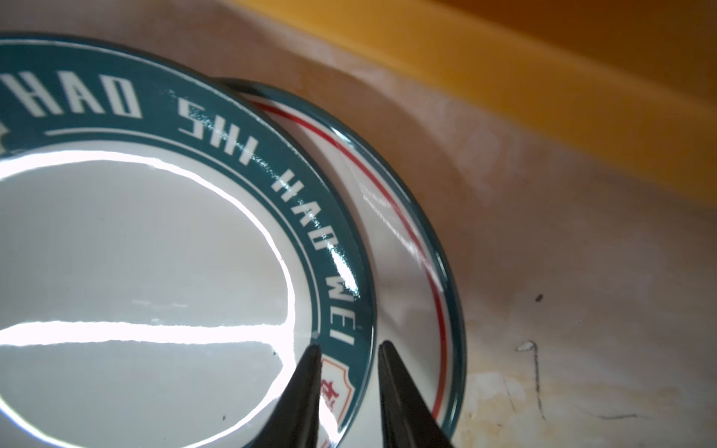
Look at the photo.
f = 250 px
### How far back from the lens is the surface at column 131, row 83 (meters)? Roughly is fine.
About 0.08 m.

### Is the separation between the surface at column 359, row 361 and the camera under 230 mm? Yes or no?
yes

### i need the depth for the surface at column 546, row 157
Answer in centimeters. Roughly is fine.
About 9 cm.

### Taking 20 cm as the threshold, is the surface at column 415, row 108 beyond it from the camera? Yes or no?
no

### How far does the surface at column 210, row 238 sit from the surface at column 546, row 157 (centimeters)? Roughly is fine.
Looks like 13 cm.

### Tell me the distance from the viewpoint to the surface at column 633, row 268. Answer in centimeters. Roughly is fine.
Somewhere near 9 cm.

